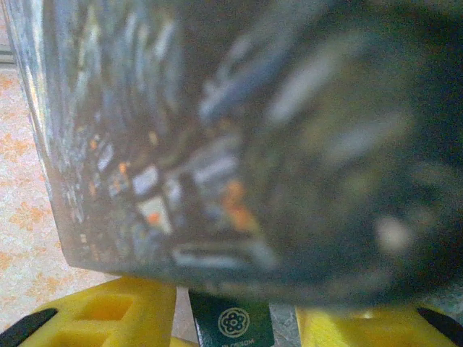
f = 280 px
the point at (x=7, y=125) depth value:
57.6 centimeters.
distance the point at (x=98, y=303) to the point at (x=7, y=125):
67.8 centimeters.
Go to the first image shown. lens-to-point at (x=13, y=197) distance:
55.7 centimeters.
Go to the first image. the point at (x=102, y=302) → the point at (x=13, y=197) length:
63.4 centimeters.
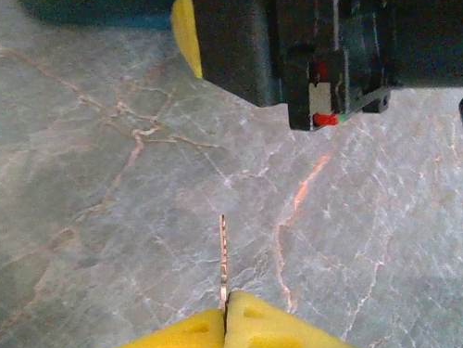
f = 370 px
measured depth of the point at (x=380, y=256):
26.0 centimeters.
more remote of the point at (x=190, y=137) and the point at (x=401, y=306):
The point at (x=401, y=306).
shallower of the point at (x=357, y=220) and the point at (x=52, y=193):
The point at (x=52, y=193).
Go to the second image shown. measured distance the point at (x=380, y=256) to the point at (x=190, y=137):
16.4 centimeters.
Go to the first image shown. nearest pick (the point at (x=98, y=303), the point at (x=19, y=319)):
The point at (x=98, y=303).
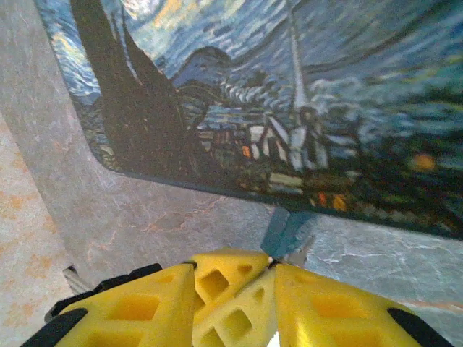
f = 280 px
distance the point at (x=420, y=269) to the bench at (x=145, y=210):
22.3 centimeters.
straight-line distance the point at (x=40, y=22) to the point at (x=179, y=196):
20.7 centimeters.
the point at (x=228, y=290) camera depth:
11.9 centimeters.
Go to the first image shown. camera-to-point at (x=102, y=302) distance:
7.1 centimeters.
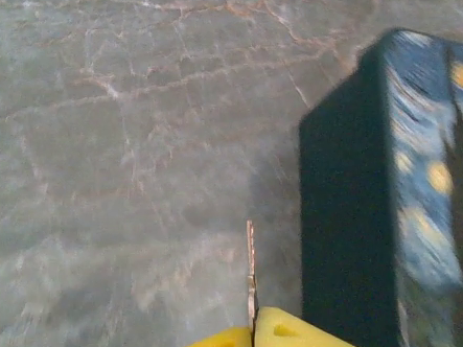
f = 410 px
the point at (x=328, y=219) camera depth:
17.6 centimeters.
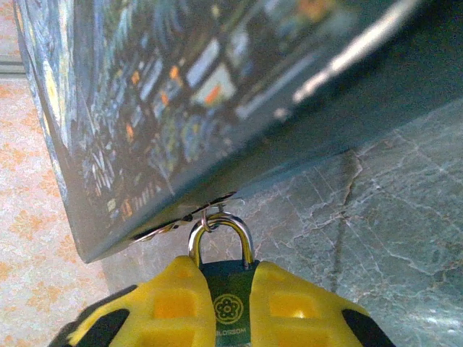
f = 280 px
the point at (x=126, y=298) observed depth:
6.8 centimeters.
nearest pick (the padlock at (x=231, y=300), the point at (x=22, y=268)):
The padlock at (x=231, y=300).
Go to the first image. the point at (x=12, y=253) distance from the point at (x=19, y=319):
12.1 centimeters.
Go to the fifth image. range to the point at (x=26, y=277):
53.8 centimeters.
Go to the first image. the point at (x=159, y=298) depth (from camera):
7.4 centimeters.
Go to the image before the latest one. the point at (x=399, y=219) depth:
13.2 centimeters.
